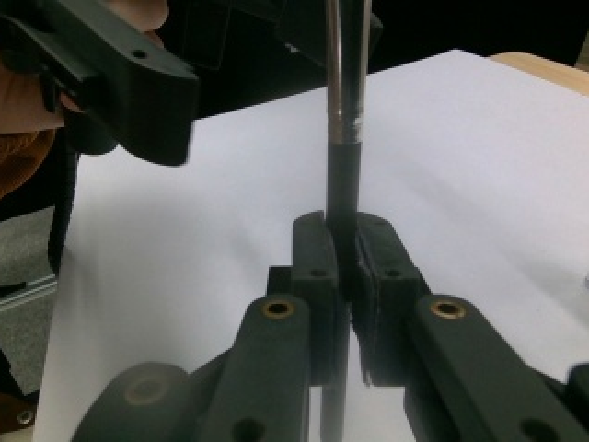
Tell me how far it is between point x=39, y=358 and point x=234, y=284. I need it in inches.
43.6 inches
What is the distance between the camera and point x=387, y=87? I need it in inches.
18.5 inches
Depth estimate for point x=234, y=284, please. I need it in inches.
10.4 inches
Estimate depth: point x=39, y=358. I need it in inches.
43.1 inches
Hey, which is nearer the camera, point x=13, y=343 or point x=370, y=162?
point x=370, y=162
